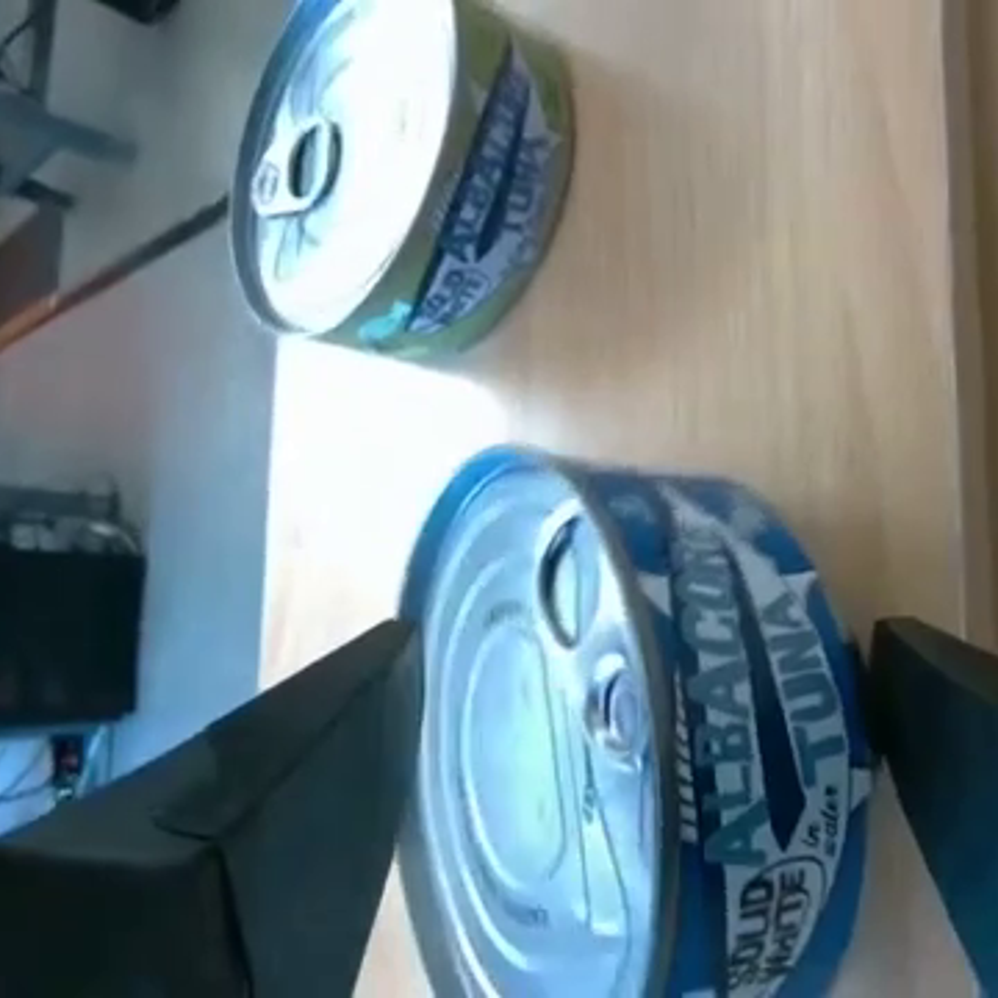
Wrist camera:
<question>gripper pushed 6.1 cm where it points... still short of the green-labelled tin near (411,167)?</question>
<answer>Yes.</answer>
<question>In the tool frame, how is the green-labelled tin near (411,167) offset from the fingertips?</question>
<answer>4.2 cm to the left, then 5.8 cm up, then 8.5 cm forward.</answer>
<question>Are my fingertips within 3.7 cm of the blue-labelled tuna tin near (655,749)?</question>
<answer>Yes.</answer>
